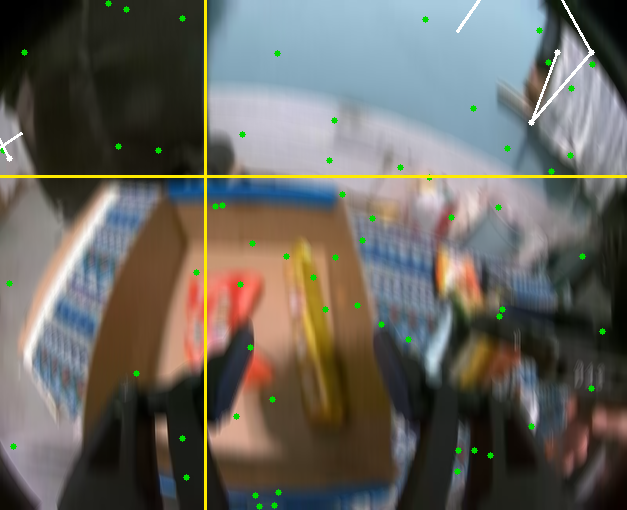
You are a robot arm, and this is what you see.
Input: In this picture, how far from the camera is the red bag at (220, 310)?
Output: 24.1 centimetres.
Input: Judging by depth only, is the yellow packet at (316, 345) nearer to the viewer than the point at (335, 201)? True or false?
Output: True.
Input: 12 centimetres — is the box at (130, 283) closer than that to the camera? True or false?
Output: False.
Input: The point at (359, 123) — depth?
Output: 74.0 centimetres.
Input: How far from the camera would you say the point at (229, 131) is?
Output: 81.0 centimetres.
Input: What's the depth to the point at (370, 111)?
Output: 70.1 centimetres.
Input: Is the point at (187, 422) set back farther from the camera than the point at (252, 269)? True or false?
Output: False.
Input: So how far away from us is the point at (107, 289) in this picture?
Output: 26.7 centimetres.
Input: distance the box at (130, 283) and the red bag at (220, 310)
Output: 10.2 centimetres.
